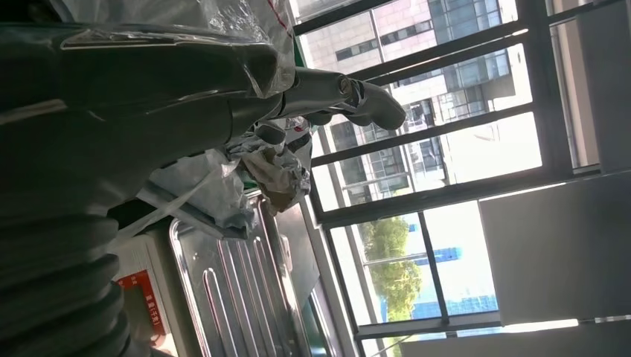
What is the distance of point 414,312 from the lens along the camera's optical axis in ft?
9.426

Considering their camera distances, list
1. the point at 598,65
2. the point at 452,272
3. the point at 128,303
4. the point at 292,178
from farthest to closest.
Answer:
1. the point at 452,272
2. the point at 598,65
3. the point at 292,178
4. the point at 128,303

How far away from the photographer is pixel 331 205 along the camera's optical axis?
2973 millimetres

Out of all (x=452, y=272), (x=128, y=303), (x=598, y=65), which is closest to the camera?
(x=128, y=303)

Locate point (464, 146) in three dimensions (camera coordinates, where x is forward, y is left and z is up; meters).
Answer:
(2.385, -1.111, 0.260)

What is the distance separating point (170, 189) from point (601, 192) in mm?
2580

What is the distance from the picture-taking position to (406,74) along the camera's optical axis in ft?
8.261

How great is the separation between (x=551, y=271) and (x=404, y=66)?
5.903 ft

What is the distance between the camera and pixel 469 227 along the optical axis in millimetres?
2542

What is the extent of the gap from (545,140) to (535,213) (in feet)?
1.603

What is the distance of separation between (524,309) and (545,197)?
2.752 feet

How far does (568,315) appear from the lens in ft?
7.152

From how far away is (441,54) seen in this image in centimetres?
236.7

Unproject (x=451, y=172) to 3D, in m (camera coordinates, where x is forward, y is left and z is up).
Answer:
(2.457, -1.041, 0.063)

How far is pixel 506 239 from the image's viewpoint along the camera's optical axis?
2.287 metres

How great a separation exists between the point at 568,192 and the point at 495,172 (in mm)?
440

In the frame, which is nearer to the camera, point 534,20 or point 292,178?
point 292,178

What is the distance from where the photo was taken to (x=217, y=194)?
0.249m

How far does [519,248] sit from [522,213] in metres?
0.260

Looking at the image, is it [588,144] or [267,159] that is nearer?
[267,159]

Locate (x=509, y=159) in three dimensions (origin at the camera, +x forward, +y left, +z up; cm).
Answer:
(225.9, -137.1, 15.3)

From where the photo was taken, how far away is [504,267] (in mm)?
2324

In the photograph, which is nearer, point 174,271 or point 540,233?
point 174,271
